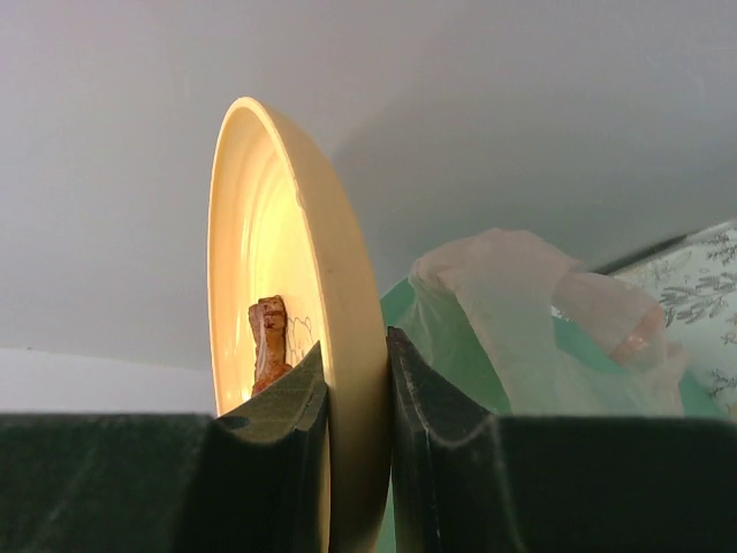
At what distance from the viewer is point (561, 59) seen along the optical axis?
0.774 feet

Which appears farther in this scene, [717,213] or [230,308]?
[717,213]

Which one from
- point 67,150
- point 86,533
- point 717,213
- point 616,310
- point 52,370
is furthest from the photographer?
point 52,370

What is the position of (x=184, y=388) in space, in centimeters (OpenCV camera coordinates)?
(-31.0, 18.0, 75.8)

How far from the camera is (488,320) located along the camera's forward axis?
0.21 meters

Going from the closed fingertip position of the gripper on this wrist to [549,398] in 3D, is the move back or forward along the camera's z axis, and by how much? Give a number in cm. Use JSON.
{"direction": "forward", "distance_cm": 3.8}

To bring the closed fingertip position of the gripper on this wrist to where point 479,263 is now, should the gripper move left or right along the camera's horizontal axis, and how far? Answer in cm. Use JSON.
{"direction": "right", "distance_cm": 5.7}

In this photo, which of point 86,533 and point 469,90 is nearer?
point 86,533

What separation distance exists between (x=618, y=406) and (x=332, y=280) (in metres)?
0.17

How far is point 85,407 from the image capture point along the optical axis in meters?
0.67

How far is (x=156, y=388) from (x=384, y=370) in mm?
733

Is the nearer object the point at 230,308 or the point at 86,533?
the point at 86,533

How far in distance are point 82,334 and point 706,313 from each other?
2.327 ft

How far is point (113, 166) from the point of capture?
30.7 centimetres

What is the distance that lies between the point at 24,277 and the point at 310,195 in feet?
1.56

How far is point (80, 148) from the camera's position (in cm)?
29.1

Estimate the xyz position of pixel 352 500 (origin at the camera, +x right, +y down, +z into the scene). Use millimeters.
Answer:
(-3, 47, 97)

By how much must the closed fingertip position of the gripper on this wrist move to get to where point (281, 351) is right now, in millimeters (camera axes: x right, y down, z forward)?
(-39, 14, 62)

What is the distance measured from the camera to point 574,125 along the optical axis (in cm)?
27.7

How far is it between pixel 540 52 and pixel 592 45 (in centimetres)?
2.6

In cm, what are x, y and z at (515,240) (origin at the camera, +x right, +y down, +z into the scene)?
(7.8, -2.2, 24.0)

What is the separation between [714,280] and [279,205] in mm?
359

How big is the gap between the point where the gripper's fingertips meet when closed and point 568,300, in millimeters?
133

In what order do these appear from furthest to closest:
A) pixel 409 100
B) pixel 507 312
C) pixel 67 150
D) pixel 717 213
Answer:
pixel 717 213
pixel 67 150
pixel 409 100
pixel 507 312

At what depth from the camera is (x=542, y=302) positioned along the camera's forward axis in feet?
0.69

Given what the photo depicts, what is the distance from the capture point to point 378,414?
105 mm

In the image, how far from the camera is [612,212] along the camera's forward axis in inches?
14.15
